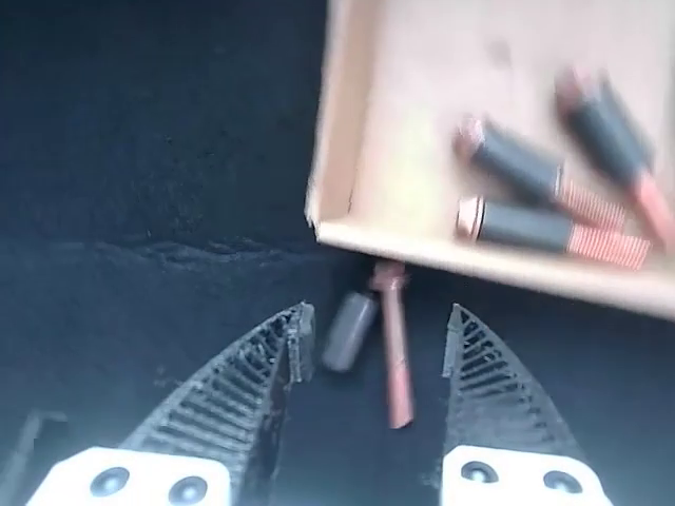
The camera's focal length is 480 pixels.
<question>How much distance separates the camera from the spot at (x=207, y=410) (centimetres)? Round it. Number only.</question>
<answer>9</answer>
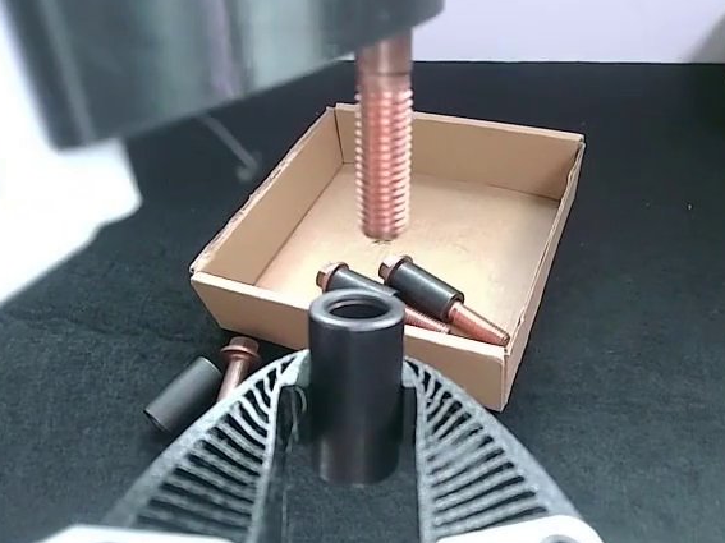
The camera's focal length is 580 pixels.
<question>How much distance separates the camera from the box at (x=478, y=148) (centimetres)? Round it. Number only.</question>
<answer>34</answer>
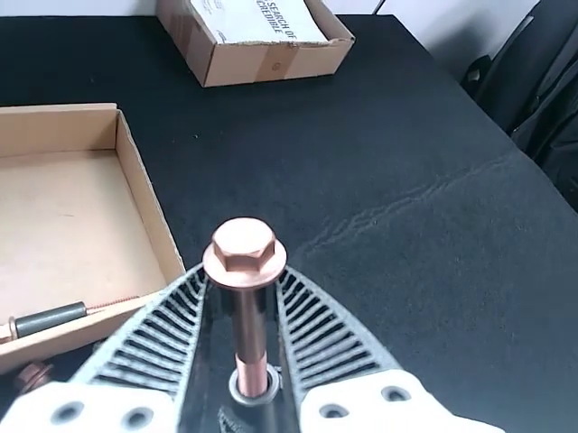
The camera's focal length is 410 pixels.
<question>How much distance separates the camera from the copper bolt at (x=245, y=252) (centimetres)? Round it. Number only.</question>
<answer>11</answer>
